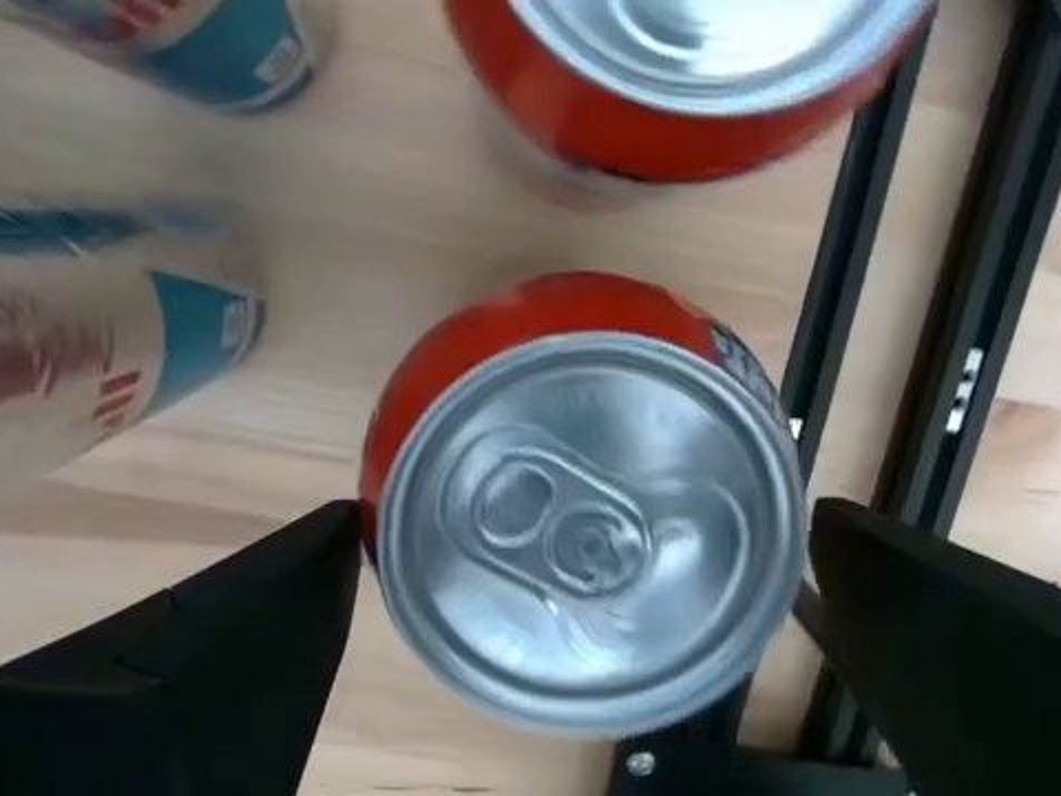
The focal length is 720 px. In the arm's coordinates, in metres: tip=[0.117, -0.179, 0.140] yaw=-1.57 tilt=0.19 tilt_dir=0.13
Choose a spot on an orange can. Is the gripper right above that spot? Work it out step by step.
Orange can: at (586, 527)
Going straight down, the gripper lands at: (596, 524)
Offset right in the image ≈ -0.002 m
Offset up in the image ≈ 0.003 m
Image right, in the arm's axes = (cos(yaw), sin(yaw)) = (cos(-1.57), sin(-1.57)) = (0.001, -1.000)
Image up, in the arm's axes = (-sin(yaw), cos(yaw)) = (1.000, 0.001)
Move = offset right × image right + offset up × image up = -0.002 × (0.001, -1.000) + 0.003 × (1.000, 0.001) = (0.003, 0.002) m
Target = tip + move = (0.117, -0.179) + (0.003, 0.002) = (0.120, -0.177) m
Distance to move = √(0.003² + 0.002²) = 0.004 m
Lined up (within 0.02 m)? 0.004 < 0.02, so yes
